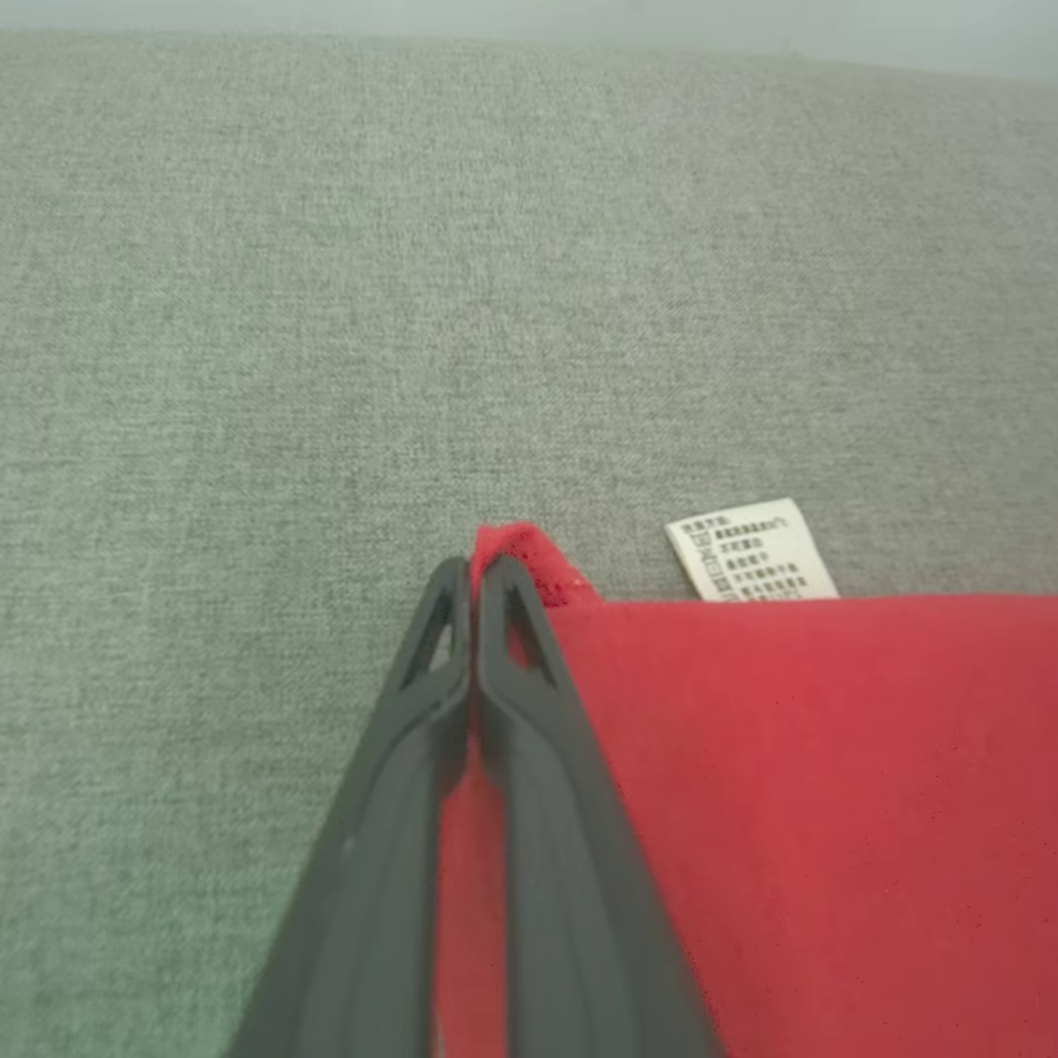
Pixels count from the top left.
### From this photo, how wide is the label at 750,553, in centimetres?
~1.7 centimetres.

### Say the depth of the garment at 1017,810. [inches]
~4.2 inches.

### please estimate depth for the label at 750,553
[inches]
~4.9 inches.

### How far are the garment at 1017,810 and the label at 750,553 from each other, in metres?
~0.057 metres.

